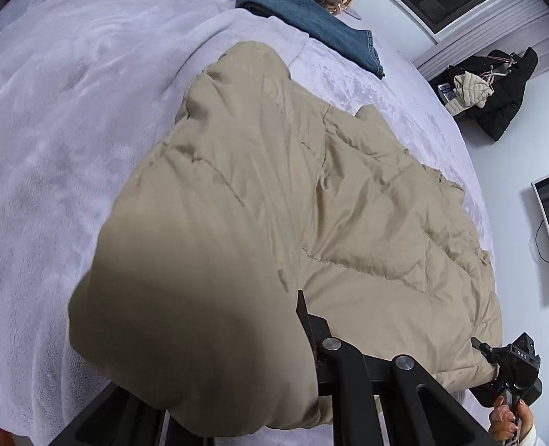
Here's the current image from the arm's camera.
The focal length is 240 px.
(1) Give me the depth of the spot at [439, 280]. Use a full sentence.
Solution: In camera coordinates, the spot at [439, 280] has a depth of 16.8 cm.
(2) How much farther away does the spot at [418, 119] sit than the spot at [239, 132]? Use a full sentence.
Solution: From the viewpoint, the spot at [418, 119] is farther than the spot at [239, 132] by approximately 49.5 cm.
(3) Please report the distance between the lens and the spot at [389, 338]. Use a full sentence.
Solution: Relative to the camera, the spot at [389, 338] sits at a depth of 12.7 cm.
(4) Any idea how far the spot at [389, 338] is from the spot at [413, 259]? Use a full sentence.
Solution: The 3D distance between the spot at [389, 338] and the spot at [413, 259] comes to 6.5 cm.
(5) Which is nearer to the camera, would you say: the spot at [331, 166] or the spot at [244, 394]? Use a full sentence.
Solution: Comparing how far the spot at [331, 166] and the spot at [244, 394] are from the camera, the nearer is the spot at [244, 394].
